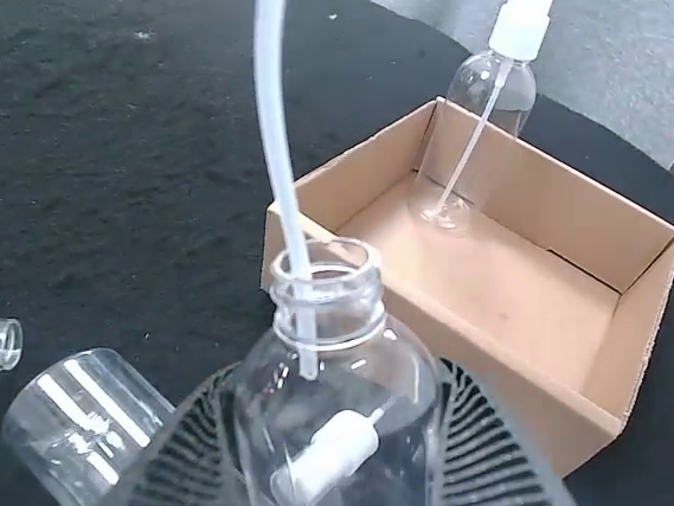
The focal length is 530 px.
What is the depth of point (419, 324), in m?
0.216
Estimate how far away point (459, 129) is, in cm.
27.3
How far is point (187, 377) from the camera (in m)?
0.219
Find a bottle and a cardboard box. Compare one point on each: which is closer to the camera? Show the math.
Bottle: pixel (494, 83), depth ≈ 25.3 cm
Cardboard box: pixel (544, 299), depth ≈ 29.7 cm
Depths: 25.3 < 29.7
Answer: bottle
